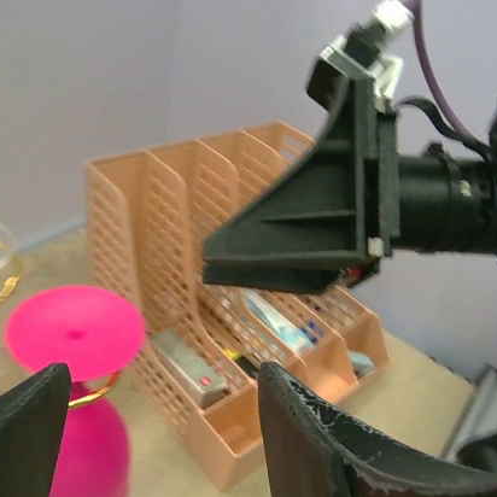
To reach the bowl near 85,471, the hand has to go left.
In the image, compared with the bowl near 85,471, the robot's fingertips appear higher.
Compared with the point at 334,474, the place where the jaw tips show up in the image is higher.
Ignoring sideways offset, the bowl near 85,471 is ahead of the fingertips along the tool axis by 3 centimeters.
